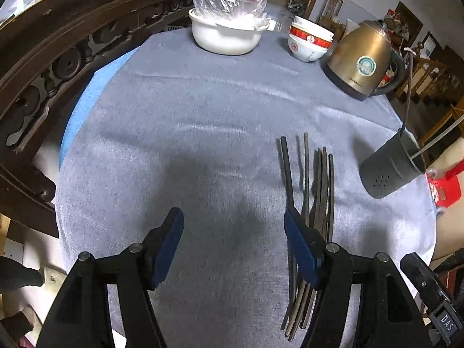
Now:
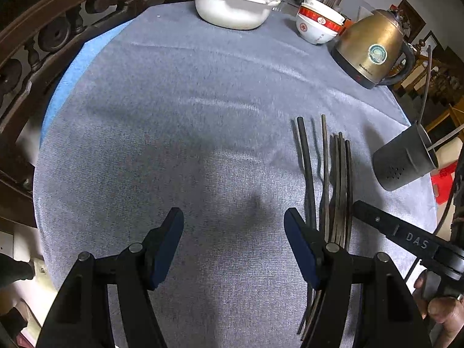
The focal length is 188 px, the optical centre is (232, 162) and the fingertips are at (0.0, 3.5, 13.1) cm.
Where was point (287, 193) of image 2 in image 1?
[270, 203]
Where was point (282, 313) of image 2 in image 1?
[265, 309]
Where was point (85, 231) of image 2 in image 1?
[101, 233]
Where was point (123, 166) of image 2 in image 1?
[133, 182]
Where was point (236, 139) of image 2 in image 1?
[225, 159]
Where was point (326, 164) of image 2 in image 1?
[307, 177]
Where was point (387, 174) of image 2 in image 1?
[374, 183]
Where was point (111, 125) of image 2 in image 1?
[122, 149]
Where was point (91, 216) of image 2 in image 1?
[107, 221]
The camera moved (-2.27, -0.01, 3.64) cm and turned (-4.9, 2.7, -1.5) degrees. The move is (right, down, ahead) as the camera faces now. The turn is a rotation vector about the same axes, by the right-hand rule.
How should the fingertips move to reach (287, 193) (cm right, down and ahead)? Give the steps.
Match in image 1: (270, 203)
Lens distortion: too large to triangulate
Depth by eye ≈ 18.0 cm
Right of the camera ≈ 5.6 cm
Down from the camera ≈ 3.1 cm
Offset = (right, down, depth) − fingertips = (5.6, 3.1, 18.0) − (0.0, 3.5, 13.1) = (5.6, -0.4, 4.9) cm
If I closed now, would that point be between the fingertips? no
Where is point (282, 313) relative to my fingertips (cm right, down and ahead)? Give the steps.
Match in image 1: (265, 309)
Lens distortion: too large to triangulate
Depth by eye ≈ 12.6 cm
Right of the camera ≈ 4.6 cm
Down from the camera ≈ 13.9 cm
Offset = (right, down, depth) − fingertips = (4.6, 13.9, 12.6) − (0.0, 3.5, 13.1) = (4.6, 10.4, -0.5) cm
If I closed now, would that point be between the fingertips? no
